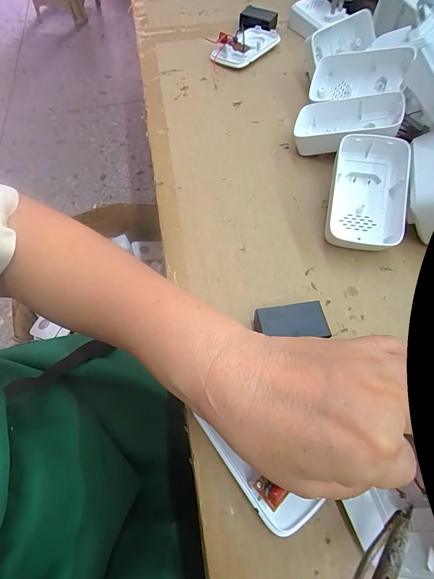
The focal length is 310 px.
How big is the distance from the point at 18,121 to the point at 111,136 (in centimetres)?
49.4

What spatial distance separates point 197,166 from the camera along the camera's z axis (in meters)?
0.319

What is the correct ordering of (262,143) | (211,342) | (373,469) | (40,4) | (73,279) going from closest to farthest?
(373,469) < (211,342) < (73,279) < (262,143) < (40,4)

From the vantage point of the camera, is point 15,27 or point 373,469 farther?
point 15,27

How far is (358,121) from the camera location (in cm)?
31.1

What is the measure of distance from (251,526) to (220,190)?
267 millimetres

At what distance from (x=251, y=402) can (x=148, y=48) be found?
1.606 feet

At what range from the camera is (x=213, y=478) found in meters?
0.195

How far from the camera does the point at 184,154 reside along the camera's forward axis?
12.86 inches

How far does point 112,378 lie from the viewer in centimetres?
33.3

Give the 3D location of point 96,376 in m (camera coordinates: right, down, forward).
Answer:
(-0.130, 0.093, 0.334)

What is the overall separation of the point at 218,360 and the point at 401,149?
0.783 feet

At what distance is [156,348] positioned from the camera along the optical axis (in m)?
0.163

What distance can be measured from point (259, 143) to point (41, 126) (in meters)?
1.548

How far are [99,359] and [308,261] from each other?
0.246 m

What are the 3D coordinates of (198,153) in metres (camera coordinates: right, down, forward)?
(-0.020, -0.143, 0.328)

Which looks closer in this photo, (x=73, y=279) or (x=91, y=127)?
(x=73, y=279)

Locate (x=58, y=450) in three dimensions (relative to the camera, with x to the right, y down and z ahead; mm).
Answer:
(-140, 143, 275)

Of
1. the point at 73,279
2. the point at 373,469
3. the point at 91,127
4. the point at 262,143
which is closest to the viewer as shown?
the point at 373,469

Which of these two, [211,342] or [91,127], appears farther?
[91,127]

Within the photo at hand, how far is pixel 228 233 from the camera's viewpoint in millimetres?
280

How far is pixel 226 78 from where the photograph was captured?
1.264ft

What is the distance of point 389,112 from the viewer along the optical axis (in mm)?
296
